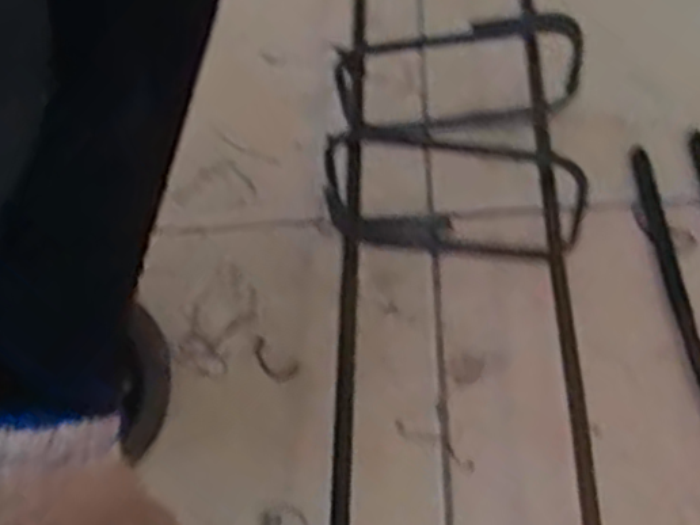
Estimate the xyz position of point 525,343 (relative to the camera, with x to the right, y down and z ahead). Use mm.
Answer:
(97, 45, 497)

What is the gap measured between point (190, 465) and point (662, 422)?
0.251 meters

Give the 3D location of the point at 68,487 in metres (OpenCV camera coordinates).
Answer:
(-0.097, 0.078, 0.327)

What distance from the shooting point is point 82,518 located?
1.055ft

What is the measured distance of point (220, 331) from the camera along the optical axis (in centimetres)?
52.9

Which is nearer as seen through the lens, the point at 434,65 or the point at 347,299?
the point at 347,299

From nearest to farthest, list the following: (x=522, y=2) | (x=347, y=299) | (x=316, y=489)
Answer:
(x=347, y=299) < (x=316, y=489) < (x=522, y=2)

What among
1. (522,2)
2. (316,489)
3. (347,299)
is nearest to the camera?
(347,299)

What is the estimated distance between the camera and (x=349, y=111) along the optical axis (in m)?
0.535

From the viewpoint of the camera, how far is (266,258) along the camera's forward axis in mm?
546

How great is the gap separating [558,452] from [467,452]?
2.00 inches

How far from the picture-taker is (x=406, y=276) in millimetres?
531

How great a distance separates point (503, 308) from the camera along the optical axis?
1.671 feet

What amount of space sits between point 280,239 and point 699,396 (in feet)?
0.835

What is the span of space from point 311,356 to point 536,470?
0.449 feet

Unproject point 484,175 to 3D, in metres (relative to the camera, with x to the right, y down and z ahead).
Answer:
(0.079, -0.051, 0.533)

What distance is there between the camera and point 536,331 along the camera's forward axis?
0.498 meters

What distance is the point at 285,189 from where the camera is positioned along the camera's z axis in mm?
564

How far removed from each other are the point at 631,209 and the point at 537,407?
134 millimetres

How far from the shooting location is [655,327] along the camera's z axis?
480 mm

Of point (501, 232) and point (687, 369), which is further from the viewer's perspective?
point (501, 232)

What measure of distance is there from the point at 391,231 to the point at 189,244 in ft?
0.393

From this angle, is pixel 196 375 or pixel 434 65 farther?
pixel 434 65
